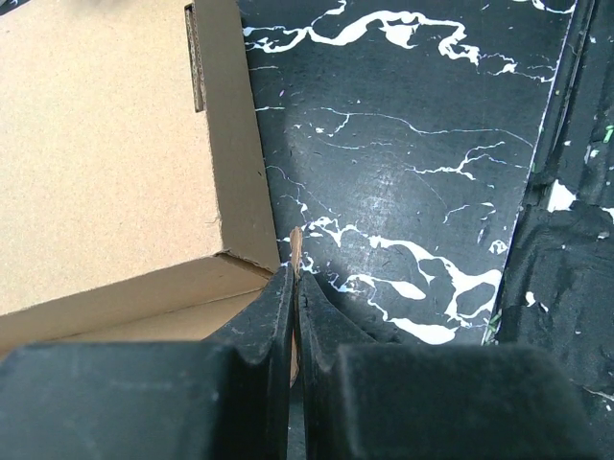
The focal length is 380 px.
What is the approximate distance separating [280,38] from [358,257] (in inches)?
5.73

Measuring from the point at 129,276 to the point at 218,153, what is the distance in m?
0.06

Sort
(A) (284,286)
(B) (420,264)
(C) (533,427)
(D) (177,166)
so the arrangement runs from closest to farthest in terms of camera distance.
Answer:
(C) (533,427) → (A) (284,286) → (D) (177,166) → (B) (420,264)

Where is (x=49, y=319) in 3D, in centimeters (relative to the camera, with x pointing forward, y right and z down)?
(17.2, -11.6, 4.0)

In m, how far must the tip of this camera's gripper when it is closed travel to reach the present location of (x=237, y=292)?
0.05

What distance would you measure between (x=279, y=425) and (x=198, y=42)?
0.16 meters

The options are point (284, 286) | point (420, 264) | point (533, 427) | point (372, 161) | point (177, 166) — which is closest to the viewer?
point (533, 427)

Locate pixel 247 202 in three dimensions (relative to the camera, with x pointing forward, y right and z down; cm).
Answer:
(16.8, -2.4, -1.3)

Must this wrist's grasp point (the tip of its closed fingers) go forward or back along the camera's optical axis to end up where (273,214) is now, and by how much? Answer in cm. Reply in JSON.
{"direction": "forward", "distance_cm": 4.9}

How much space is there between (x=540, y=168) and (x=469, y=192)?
32mm

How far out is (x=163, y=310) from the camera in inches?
7.84

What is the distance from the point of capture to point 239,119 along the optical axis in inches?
7.37

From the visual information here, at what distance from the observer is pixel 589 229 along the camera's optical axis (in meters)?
0.15

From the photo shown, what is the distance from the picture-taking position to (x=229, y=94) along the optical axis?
183 mm

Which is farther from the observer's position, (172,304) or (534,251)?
(172,304)

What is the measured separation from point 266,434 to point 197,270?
93 mm

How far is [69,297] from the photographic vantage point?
0.15 m

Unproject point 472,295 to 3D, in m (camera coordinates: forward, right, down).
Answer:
(0.160, 0.074, 0.027)

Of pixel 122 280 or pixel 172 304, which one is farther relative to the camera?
pixel 172 304

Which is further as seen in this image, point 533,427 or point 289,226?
point 289,226

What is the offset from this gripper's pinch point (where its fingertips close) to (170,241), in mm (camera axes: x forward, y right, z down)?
(-10, -46, -15)

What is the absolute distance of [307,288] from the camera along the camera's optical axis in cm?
12.0

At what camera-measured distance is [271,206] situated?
20.0 centimetres

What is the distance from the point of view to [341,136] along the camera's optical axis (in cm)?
19.9

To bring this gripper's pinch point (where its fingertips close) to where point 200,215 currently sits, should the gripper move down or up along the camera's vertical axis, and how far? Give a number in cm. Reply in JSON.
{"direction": "up", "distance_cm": 2.5}

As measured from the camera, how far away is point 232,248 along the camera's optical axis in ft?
0.46

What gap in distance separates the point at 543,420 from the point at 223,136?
0.15 meters
